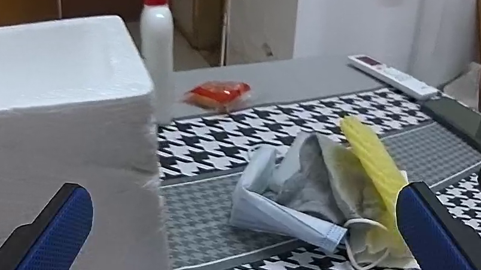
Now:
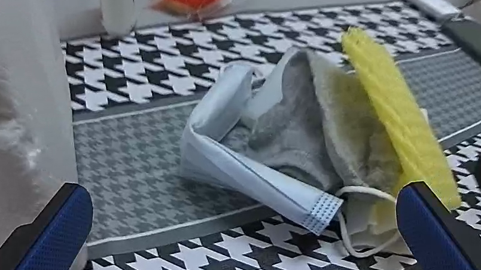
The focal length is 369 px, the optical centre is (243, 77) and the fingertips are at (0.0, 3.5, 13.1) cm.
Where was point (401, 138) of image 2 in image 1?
[384, 186]
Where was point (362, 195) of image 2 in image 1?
[360, 224]
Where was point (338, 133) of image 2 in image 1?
[340, 186]
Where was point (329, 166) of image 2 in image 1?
[336, 209]
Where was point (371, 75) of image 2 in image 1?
[361, 147]
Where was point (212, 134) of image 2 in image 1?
[256, 192]
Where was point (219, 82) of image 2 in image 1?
[253, 159]
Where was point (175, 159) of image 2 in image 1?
[224, 214]
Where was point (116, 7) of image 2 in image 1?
[162, 103]
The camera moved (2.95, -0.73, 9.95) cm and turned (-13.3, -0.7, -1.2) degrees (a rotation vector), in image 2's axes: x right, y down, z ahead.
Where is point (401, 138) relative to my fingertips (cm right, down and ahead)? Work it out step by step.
Same point in image 1: (384, 186)
Lens distortion: too large to triangulate
Estimated depth ≈ 16.8 cm
Right of the camera ≈ 7.8 cm
Down from the camera ≈ 3.0 cm
From the fingertips = (right, down, depth) - fingertips = (7.8, 3.0, 16.8) - (0.0, 3.5, 13.1) = (7.8, -0.5, 3.7) cm
Would the fingertips close on that exact spot? no
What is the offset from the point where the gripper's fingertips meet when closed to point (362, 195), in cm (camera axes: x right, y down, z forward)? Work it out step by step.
Same point in image 1: (360, 224)
Lens distortion: too large to triangulate
Estimated depth ≈ 17.3 cm
Right of the camera ≈ 6.0 cm
Down from the camera ≈ 5.9 cm
From the fingertips = (right, down, depth) - fingertips = (6.0, 5.9, 17.3) - (0.0, 3.5, 13.1) = (6.0, 2.4, 4.2) cm
Would the fingertips close on that exact spot? no
